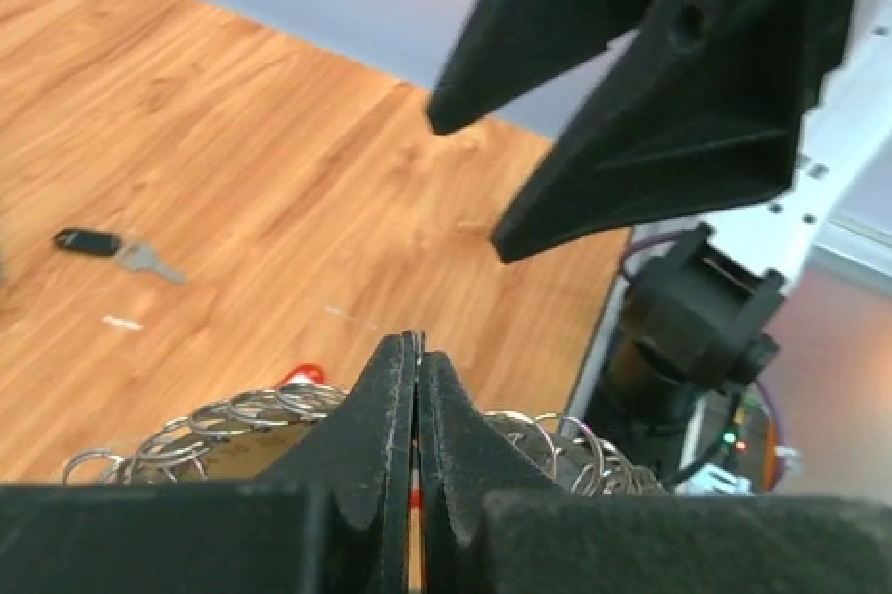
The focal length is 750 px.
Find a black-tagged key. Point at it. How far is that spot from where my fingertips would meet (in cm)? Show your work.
Where the fingertips would meet: pixel (415, 363), depth ~ 14.9 cm
Black-tagged key: pixel (72, 239), depth ~ 54.1 cm
Ahead = object depth - fingertip depth = 54.1 - 14.9 = 39.2 cm
Right of the fingertips ~ -25.1 cm
Down from the fingertips ~ -4.1 cm
Distance = sqrt(ahead**2 + right**2 + down**2) = sqrt(39.2**2 + (-25.1)**2 + (-4.1)**2) = 46.7 cm
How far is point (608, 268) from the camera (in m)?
0.620
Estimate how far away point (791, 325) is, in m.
0.617
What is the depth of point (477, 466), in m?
0.086
